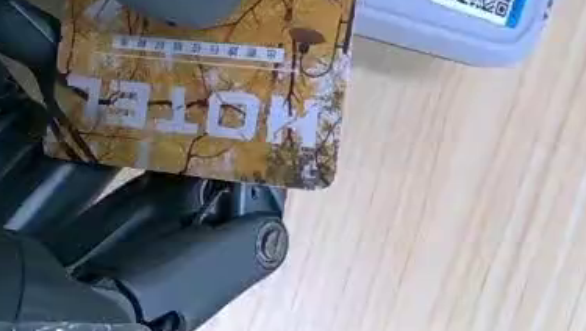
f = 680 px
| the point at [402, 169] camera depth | 20 cm. |
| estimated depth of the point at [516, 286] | 23 cm. |
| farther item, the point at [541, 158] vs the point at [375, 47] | The point at [541, 158]. |
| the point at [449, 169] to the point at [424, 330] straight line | 5 cm. |
